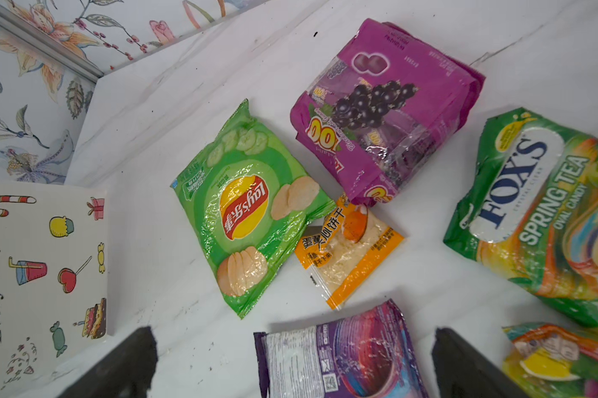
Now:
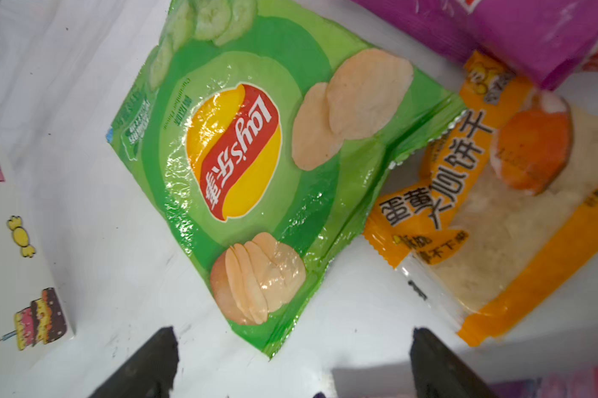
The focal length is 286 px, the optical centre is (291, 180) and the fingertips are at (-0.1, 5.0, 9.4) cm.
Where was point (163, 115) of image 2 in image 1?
[211, 181]
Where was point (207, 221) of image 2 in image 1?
[222, 239]
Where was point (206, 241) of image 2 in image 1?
[219, 250]
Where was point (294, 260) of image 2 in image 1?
[263, 261]
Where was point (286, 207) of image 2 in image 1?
[263, 235]
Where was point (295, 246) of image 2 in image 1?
[265, 254]
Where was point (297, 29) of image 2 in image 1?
[283, 158]
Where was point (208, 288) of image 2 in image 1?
[215, 276]
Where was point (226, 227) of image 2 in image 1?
[232, 243]
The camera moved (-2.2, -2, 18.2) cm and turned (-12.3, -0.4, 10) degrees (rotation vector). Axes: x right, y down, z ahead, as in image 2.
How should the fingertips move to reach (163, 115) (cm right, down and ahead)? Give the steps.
In image 1: (211, 181)
Lens distortion: small
Without the rotation = (211, 181) rotated by (12.3, 0.4, -10) degrees = (208, 133)
Parallax in x = 208 - 163 = 45 px
Pixels from centre = 208 - 291 = -83 px
Depth = (focal length * move right - pixels from centre * move ahead) / parallax = (286 * (-2.2) - (-83) * 18.2) / 45 = (-629.2 - (-1510.6)) / 45 = 881.4 / 45 = 19.6 cm
Right of the camera ≈ -8.8 cm
Down from the camera ≈ -4.2 cm
From the fingertips = (right, down, depth) - fingertips = (-8.8, -4.2, 19.6) - (-0.1, 5.0, 9.4) = (-8.7, -9.2, 10.2) cm
Between the fingers? no
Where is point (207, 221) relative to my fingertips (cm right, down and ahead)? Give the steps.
In image 1: (222, 239)
Lens distortion: small, but non-square pixels can throw off triangulation
Estimated depth ≈ 18.8 cm
Right of the camera ≈ -5.5 cm
Down from the camera ≈ 2.5 cm
From the fingertips = (right, down, depth) - fingertips = (-5.5, 2.5, 18.8) - (-0.1, 5.0, 9.4) = (-5.4, -2.5, 9.4) cm
Between the fingers? no
